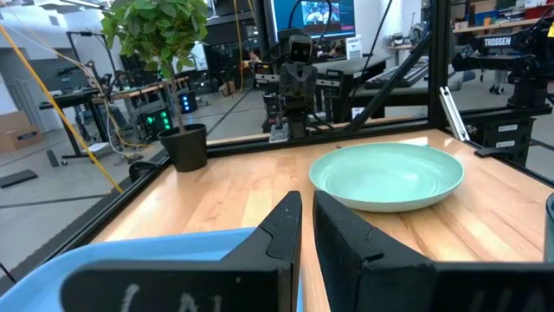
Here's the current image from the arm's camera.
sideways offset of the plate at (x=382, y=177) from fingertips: Right: 18 cm.
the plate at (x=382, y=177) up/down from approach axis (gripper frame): Down: 15 cm.
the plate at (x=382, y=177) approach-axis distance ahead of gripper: 37 cm.
